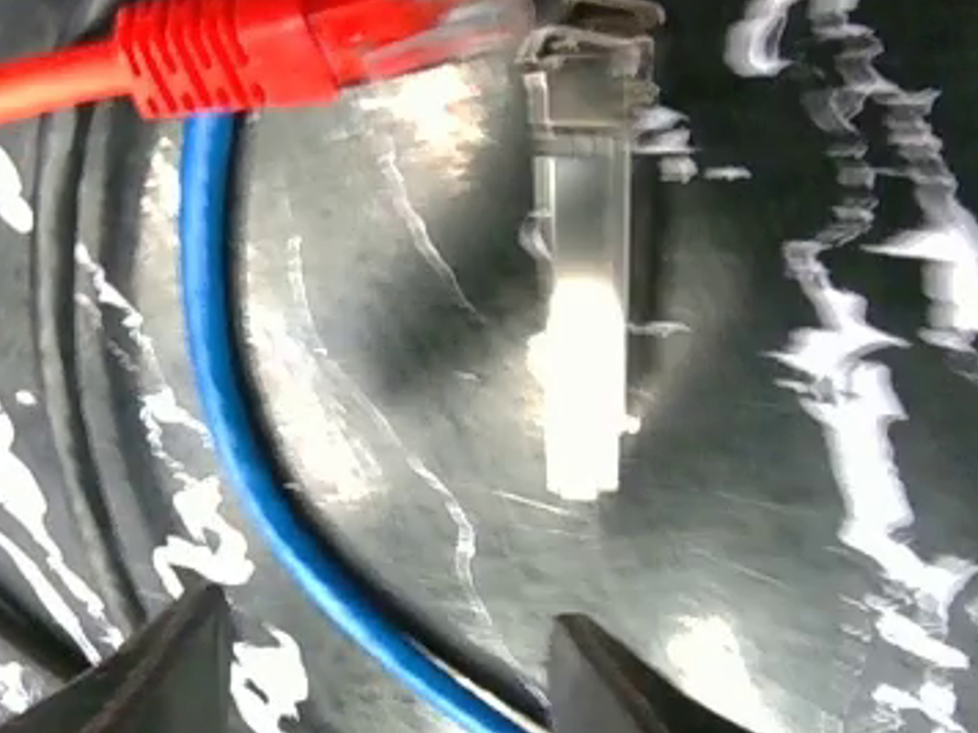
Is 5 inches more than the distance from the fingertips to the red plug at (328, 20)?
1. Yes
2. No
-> 1
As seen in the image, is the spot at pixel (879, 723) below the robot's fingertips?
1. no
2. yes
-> 2
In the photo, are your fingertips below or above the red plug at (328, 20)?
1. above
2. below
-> 2
